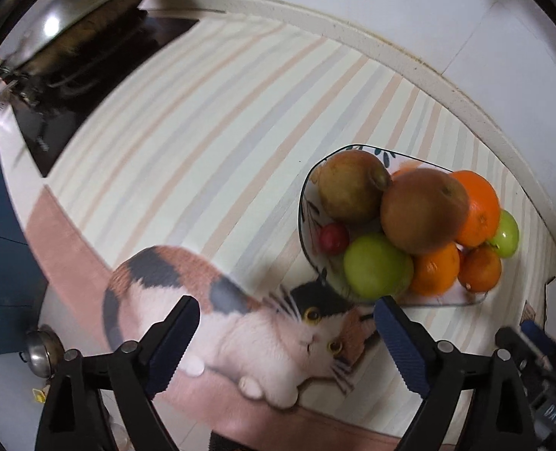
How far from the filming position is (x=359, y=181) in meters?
0.168

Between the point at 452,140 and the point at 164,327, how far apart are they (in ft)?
1.348

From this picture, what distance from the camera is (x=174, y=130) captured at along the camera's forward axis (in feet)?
0.811

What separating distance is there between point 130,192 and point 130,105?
14.7cm

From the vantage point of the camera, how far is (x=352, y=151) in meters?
0.178

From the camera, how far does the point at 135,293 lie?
201 mm

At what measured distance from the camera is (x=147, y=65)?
0.279m

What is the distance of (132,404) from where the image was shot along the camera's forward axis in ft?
0.132

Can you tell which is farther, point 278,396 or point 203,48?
point 203,48

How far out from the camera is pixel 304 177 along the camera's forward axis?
0.240 meters

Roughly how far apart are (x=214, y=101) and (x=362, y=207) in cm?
22.3

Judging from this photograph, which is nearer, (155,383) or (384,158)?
(155,383)

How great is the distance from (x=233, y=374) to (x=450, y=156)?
0.391 m

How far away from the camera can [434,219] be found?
0.121 m

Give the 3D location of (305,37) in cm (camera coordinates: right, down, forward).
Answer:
(4.4, -32.5, 30.7)

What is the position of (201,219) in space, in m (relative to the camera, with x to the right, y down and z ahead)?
(-0.076, -0.006, 0.223)

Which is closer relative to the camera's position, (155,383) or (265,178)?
(155,383)

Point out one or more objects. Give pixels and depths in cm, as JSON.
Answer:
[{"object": "brownish pear", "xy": [351, 188], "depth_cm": 17.0}, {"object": "printed cat", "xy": [246, 327], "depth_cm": 20.1}, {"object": "green apple", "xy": [375, 266], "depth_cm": 16.1}]
